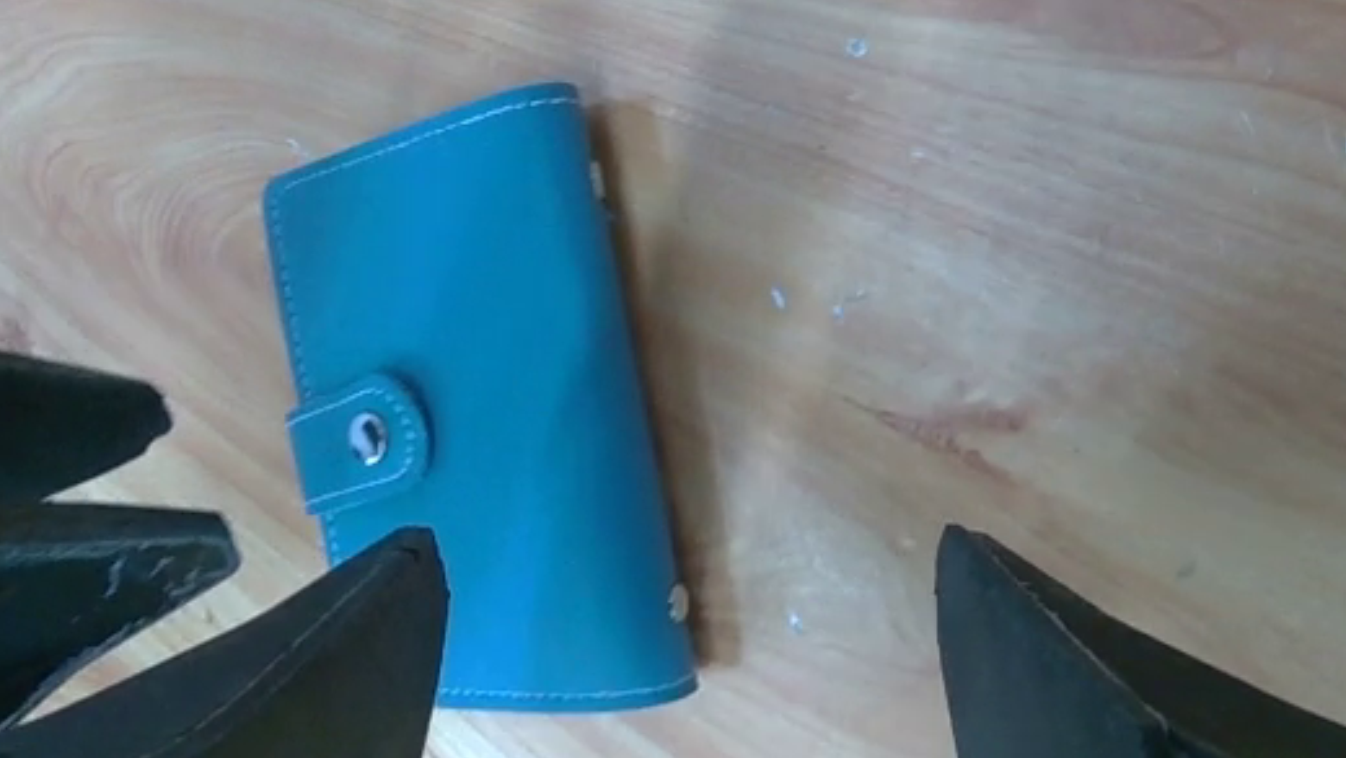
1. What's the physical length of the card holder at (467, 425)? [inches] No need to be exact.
I make the card holder at (467, 425) about 4 inches.
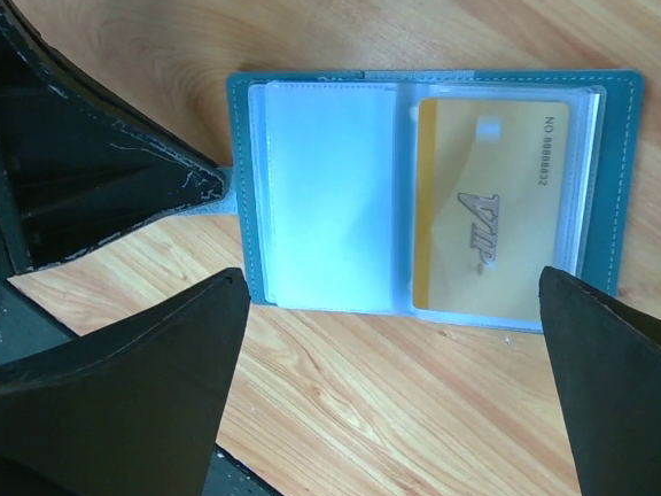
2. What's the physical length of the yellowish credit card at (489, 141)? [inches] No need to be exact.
I make the yellowish credit card at (489, 141) about 3 inches.
